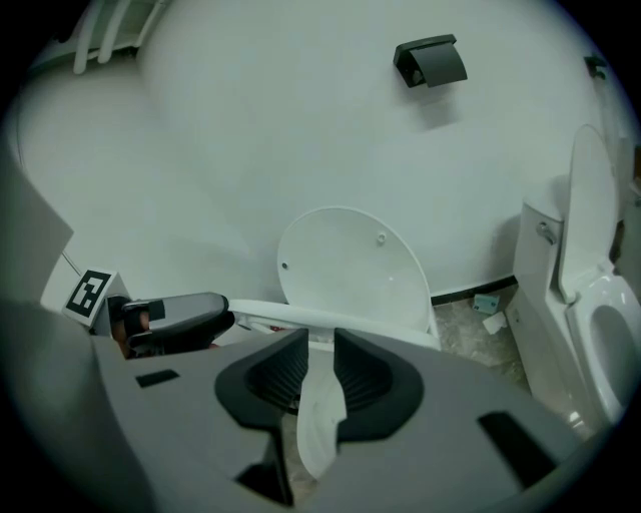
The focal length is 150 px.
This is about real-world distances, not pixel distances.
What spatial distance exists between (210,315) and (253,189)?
654mm

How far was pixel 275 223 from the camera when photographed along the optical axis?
2.341 feet

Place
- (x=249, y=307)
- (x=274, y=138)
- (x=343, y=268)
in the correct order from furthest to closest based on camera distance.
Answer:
1. (x=274, y=138)
2. (x=343, y=268)
3. (x=249, y=307)

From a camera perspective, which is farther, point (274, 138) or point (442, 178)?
point (274, 138)

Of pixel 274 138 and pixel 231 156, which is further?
pixel 231 156

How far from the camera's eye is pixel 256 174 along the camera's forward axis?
0.582 m

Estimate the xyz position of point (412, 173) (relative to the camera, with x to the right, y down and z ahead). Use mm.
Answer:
(305, -266, 423)

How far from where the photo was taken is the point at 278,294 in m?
1.015

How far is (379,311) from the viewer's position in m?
0.331

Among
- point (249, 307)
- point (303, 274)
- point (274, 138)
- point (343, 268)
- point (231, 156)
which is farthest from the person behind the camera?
point (231, 156)

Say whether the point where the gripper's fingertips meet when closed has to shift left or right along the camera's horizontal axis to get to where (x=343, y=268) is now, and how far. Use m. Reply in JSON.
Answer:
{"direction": "right", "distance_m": 0.057}

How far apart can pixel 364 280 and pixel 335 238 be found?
0.361 feet

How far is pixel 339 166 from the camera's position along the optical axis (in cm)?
48.4

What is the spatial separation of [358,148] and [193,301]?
1.823 feet

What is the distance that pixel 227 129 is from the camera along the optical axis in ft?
1.559

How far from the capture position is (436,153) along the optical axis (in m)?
0.357

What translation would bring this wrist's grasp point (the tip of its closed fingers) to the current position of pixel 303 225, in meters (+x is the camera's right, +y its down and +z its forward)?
(-0.028, -0.112, 0.210)

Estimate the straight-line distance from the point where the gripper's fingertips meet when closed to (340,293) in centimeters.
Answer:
26.6

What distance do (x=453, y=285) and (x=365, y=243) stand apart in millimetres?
712

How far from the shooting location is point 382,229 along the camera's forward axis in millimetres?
250

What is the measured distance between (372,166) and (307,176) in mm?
236

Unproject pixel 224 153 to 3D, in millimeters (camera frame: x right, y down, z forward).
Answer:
(-436, -458, 548)

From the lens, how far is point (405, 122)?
1.102 ft

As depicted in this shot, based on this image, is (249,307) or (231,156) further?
(231,156)

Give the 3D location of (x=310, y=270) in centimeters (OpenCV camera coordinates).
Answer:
(-2.3, 4.0, 36.7)

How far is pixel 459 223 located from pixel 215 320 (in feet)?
2.438

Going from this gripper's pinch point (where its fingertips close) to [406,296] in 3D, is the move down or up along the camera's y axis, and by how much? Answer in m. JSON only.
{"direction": "down", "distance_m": 0.033}
